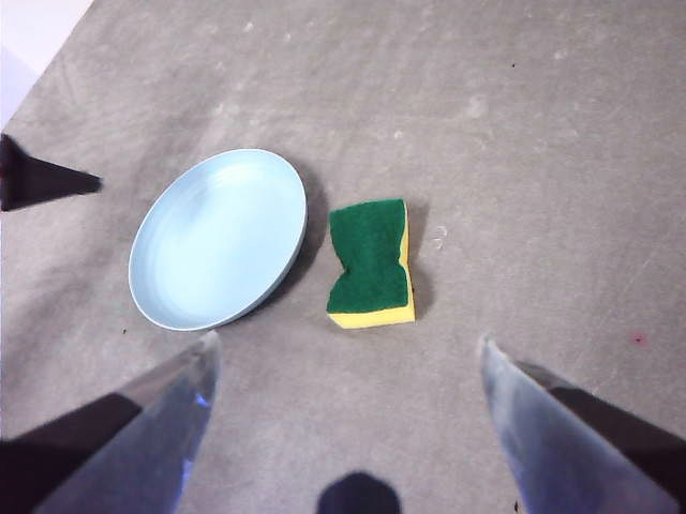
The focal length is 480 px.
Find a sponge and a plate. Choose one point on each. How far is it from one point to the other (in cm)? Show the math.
Sponge: at (370, 295), depth: about 36.8 cm
Plate: at (218, 241), depth: about 49.5 cm
Gap in the image plane: about 15.8 cm
Depth gap = 49.5 - 36.8 = 12.7 cm
Distance = sqrt(gap in the image plane^2 + depth gap^2) = sqrt(15.8^2 + 12.7^2) = 20.3 cm
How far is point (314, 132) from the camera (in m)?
0.519
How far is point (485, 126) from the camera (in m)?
0.437
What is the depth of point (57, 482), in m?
0.068
